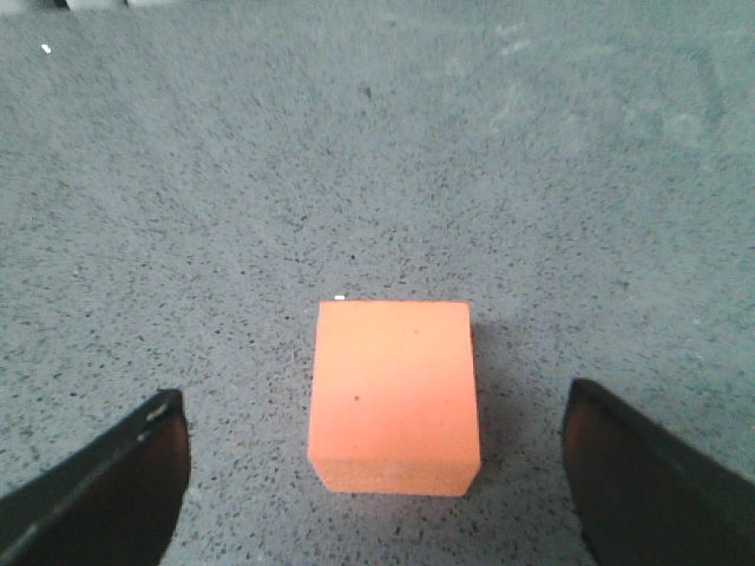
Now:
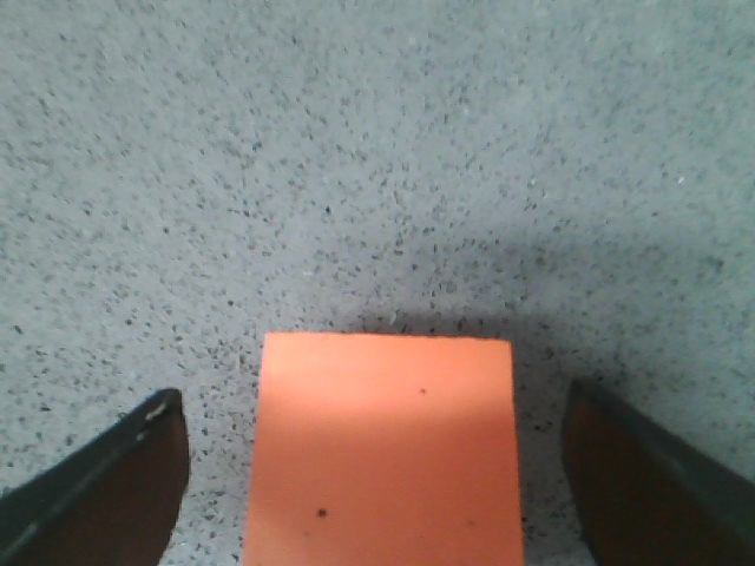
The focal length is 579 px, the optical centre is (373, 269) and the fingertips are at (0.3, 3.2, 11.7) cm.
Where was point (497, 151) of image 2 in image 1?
[468, 217]
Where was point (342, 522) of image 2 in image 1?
[369, 403]
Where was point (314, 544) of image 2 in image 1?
[352, 414]
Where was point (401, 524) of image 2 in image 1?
[404, 403]
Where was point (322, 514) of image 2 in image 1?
[357, 399]
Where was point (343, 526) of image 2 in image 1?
[370, 405]
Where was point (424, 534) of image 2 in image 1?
[418, 408]
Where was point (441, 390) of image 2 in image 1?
[427, 330]
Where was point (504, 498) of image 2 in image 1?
[465, 388]
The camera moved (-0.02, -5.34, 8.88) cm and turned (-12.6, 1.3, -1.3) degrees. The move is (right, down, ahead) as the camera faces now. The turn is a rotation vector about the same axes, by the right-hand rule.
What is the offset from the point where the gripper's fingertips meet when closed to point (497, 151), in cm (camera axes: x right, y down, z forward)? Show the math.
Same point in image 1: (468, 217)
Lens distortion: small
Without the rotation = (468, 217) rotated by (12.6, -1.3, 1.3) degrees = (461, 86)
Disparity in y = 86 - 151 = -65 px
Pixels from centre = 86 - 269 = -183 px
Depth = (focal length × move down - pixels from centre × move ahead) / disparity = (579 × (-5.34) - (-183) × 8.88) / (-65) = (-3091.86 - (-1625.04)) / (-65) = -1466.82 / (-65) = 22.6 cm
Right of the camera = (x - centre x) × depth / focal length = (497 - 373) × 22.6 / 579 = 4.8 cm
Down from the camera = (y - centre y) × depth / focal length = (151 - 269) × 22.6 / 579 = -4.6 cm
Offset = (right, down, depth) - fingertips = (4.8, -4.6, 22.6) - (0.3, 3.2, 11.7) = (4.5, -7.8, 10.9) cm
Would the fingertips close on that exact spot? no
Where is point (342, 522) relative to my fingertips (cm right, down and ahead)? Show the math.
Same point in image 1: (369, 403)
Lens distortion: small
Without the rotation = (369, 403) rotated by (12.6, -1.3, 1.3) degrees = (355, 273)
Disparity in y = 273 - 522 = -249 px
Pixels from centre = 273 - 269 = 4 px
Depth = (focal length × move down - pixels from centre × move ahead) / disparity = (579 × (-5.34) - 4 × 8.88) / (-249) = (-3091.86 - 35.52) / (-249) = -3127.38 / (-249) = 12.6 cm
Right of the camera = (x - centre x) × depth / focal length = (342 - 373) × 12.6 / 579 = -0.7 cm
Down from the camera = (y - centre y) × depth / focal length = (522 - 269) × 12.6 / 579 = 5.5 cm
Offset = (right, down, depth) - fingertips = (-0.7, 5.5, 12.6) - (0.3, 3.2, 11.7) = (-1.0, 2.3, 0.9) cm
Would the fingertips close on that exact spot? no
